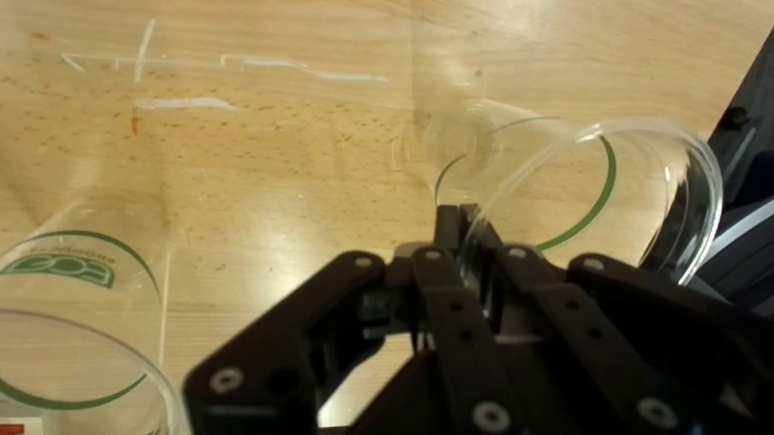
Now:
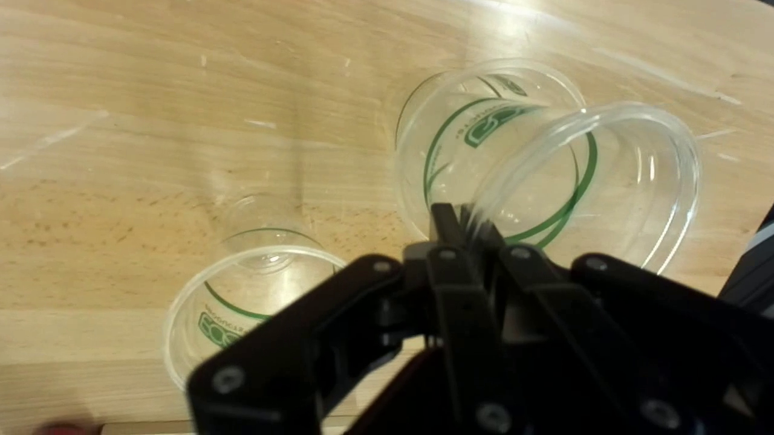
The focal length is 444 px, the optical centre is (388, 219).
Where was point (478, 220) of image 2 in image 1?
moved
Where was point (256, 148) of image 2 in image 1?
out of view
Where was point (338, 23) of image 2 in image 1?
out of view
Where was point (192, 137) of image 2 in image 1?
out of view
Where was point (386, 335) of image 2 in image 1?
on the gripper
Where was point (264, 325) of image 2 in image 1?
on the gripper
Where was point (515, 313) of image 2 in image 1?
on the gripper
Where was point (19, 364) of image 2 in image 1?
out of view
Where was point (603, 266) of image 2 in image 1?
on the gripper
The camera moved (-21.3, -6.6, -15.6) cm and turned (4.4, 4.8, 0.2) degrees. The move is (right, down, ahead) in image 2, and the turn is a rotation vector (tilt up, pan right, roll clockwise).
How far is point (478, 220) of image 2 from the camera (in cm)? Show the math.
In image 1: it moved, so can't triangulate
Depth ≈ 15.1 cm
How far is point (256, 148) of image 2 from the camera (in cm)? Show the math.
In image 1: out of view, so can't triangulate
Depth ≈ 25.0 cm
